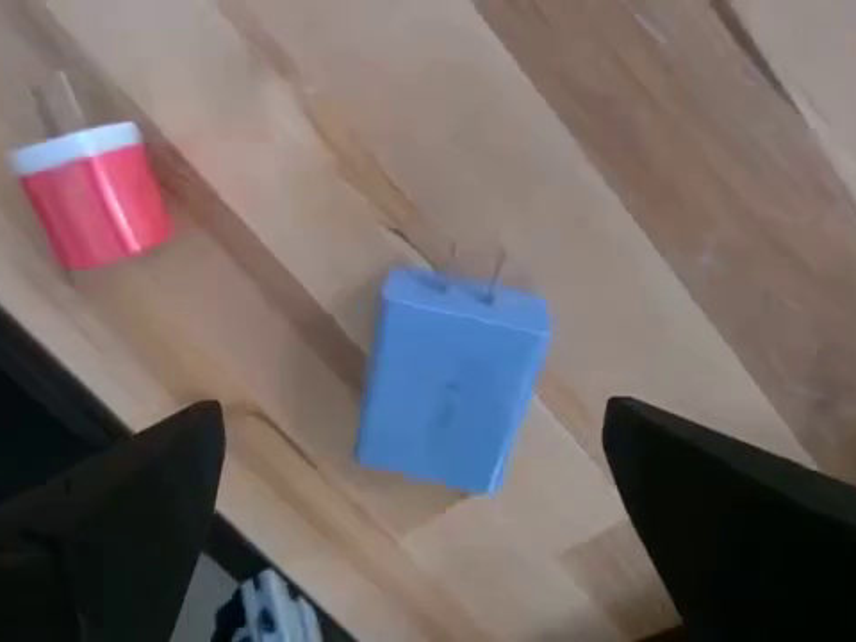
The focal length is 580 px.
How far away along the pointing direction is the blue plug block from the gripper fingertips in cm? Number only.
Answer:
4.2
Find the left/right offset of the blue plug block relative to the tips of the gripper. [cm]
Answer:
1.2 to the right
